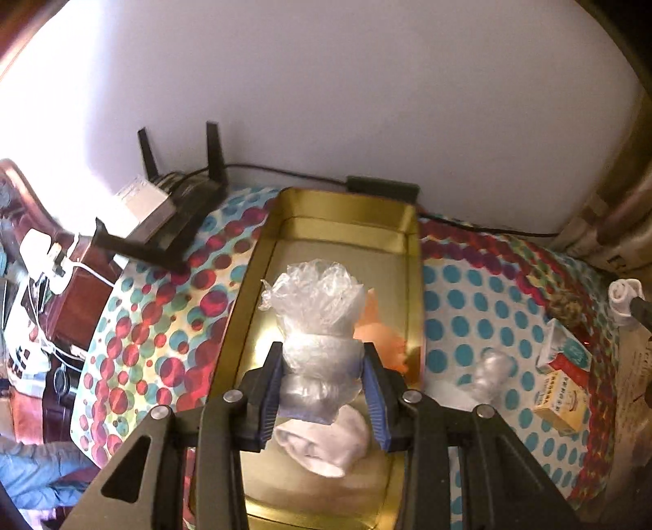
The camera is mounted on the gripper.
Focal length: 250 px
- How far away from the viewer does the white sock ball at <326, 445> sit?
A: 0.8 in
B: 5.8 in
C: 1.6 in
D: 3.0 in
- B
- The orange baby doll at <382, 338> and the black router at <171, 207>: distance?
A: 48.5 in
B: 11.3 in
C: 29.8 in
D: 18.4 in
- B
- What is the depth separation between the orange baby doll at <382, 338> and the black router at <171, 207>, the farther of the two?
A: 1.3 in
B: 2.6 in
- B
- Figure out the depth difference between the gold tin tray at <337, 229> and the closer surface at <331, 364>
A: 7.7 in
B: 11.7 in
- A
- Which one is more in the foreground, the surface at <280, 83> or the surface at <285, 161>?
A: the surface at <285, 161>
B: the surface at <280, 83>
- B
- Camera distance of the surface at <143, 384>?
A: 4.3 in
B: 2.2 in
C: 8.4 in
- C
